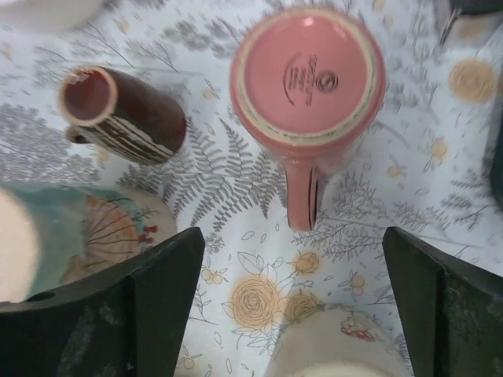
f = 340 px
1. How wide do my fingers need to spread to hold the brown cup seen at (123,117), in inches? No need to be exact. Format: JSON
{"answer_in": 2}
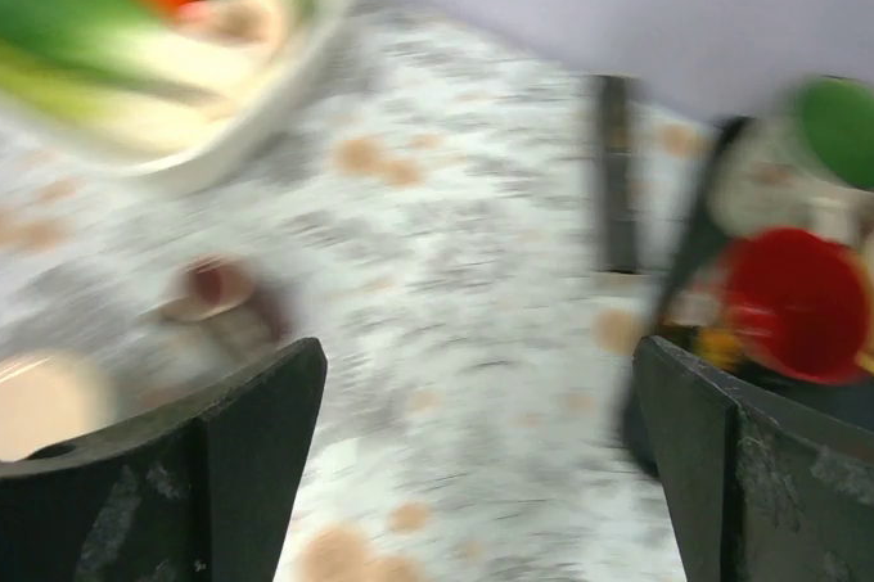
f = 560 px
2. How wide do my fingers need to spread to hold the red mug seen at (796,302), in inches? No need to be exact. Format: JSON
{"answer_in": 4}
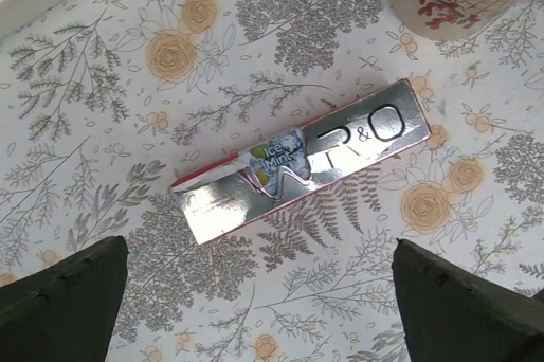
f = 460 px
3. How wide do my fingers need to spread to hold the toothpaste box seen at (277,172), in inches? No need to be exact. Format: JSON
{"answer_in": 2}
